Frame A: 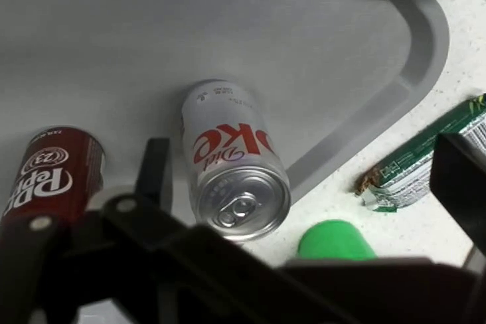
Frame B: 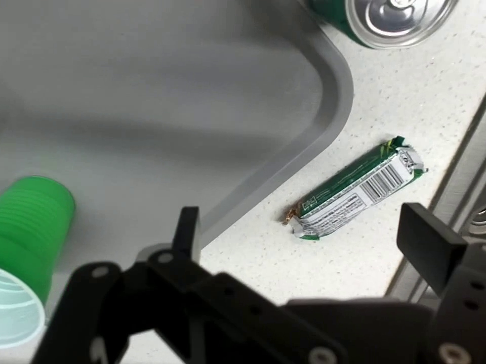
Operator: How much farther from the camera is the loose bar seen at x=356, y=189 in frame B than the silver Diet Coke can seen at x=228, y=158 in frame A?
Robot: 6.2 cm
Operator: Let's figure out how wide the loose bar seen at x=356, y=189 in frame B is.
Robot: ~4.1 cm
